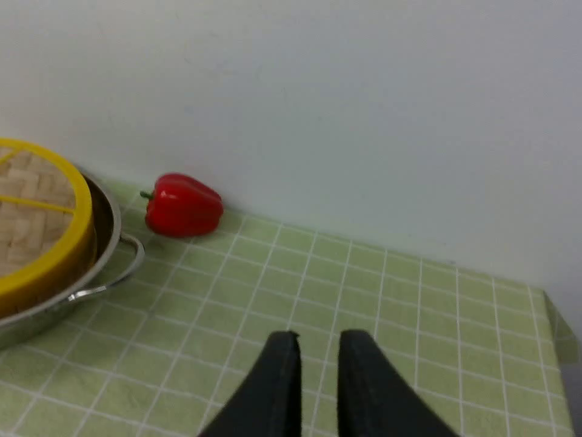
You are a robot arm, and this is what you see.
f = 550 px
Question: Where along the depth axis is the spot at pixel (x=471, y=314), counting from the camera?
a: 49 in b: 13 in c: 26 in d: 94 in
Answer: c

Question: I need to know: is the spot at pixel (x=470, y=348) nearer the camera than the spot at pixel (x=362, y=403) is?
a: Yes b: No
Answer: b

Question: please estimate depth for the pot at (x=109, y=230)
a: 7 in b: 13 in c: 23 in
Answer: c

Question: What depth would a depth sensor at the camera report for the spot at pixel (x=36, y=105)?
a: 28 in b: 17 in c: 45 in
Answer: a

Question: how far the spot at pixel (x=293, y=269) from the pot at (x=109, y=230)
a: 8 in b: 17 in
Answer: a

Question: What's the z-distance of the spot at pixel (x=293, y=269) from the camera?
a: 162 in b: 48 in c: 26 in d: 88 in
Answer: c

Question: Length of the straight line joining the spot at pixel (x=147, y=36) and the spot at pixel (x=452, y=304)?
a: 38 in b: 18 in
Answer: b

